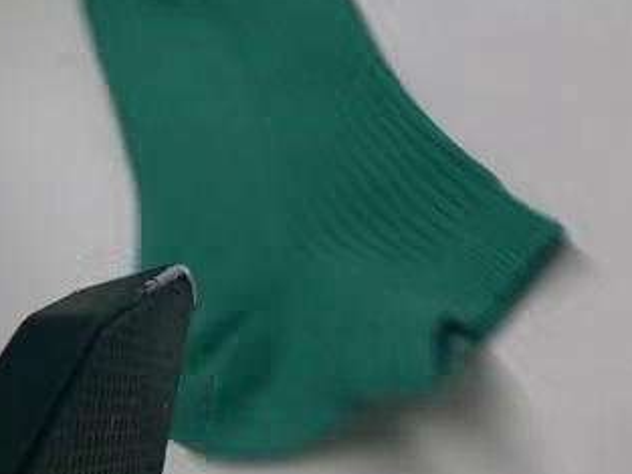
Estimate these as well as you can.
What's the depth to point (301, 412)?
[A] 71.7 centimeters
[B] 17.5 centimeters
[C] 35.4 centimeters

B

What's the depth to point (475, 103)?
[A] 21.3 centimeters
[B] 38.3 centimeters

A

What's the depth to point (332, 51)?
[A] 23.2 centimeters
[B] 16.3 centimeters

A

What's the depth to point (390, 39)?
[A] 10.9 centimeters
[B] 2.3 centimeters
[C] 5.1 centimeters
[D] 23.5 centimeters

D

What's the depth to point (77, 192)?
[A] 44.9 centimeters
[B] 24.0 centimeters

B

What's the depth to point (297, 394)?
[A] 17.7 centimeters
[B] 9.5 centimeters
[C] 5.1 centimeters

A

